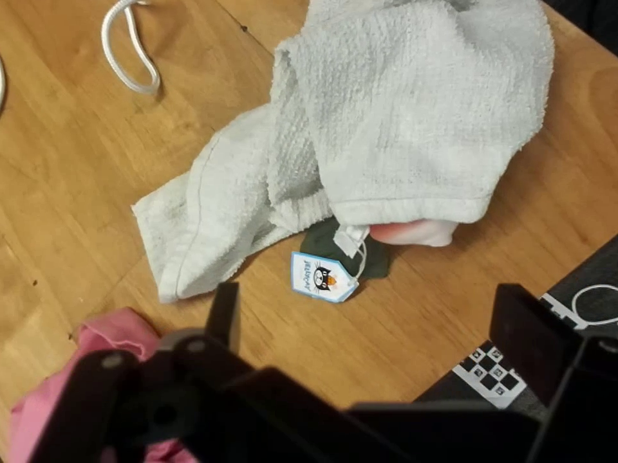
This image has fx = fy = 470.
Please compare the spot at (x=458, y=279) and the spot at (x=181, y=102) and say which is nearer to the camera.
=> spot at (x=458, y=279)
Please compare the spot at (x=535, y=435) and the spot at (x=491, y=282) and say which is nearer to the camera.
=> spot at (x=535, y=435)
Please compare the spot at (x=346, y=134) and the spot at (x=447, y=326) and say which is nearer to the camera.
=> spot at (x=346, y=134)
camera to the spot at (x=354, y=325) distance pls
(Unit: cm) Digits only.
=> 35.0
